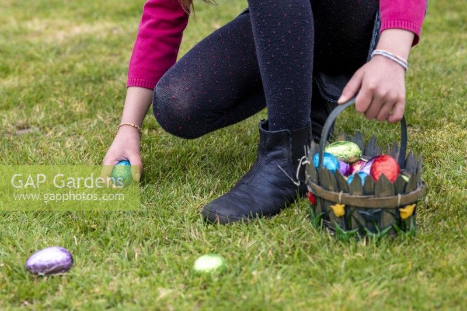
**What's the distance to the purple foil wrapped egg located at (x=49, y=261) from the camera position, in feet? Number only.**
4.3

**What depth does the camera see the black leather boot located at (x=264, y=179) at, in feet? Number only.**
4.9

**how far away is pixel (x=290, y=20) from the camera in this shot
(Unit: feet) Number only.**
4.5

**how far between the purple foil wrapped egg located at (x=49, y=261) and the striped fabric bracelet located at (x=391, y=58)
(Unit: feet) Number only.**
2.0

**Estimate the distance between the camera and the striped fabric bracelet located at (x=391, y=58). (Unit: feet) Number only.**
4.2

**What's the range from the camera to the pink sweater cuff located at (x=403, y=26), in feet? Number only.**
4.3

**When you look at this photo, can you tell me which of the two, the wooden basket or pixel (x=48, y=175), is positioned farther away from the camera that took it?**
pixel (x=48, y=175)

**How far does the camera sit from pixel (x=227, y=59), in feet? Number only.**
5.3

